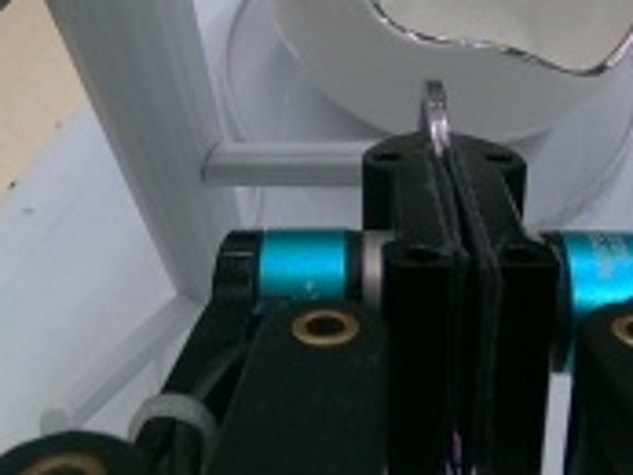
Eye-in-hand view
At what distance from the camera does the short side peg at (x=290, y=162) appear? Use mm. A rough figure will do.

roughly 134 mm

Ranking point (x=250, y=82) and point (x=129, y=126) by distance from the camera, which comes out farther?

point (x=250, y=82)

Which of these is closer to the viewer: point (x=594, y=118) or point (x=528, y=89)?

point (x=528, y=89)

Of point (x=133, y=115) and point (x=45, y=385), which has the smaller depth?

point (x=133, y=115)

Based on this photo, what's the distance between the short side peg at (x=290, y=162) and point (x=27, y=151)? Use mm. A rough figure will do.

roughly 232 mm

